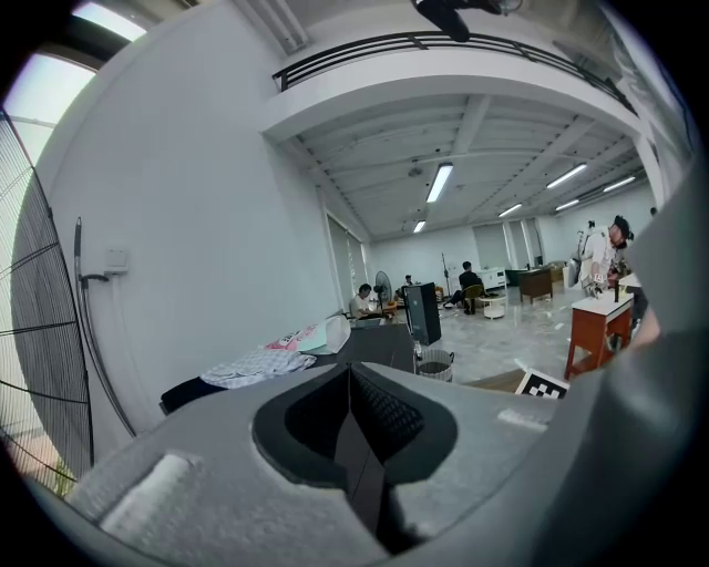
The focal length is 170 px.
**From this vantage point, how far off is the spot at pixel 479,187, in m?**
~3.046 m

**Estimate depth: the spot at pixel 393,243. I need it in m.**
~4.858 m

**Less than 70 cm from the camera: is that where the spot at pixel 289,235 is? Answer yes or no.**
no

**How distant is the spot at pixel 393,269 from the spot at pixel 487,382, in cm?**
~385.8 cm

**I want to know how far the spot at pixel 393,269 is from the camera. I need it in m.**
~4.925 m

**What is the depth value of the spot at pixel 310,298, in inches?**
~57.9 in

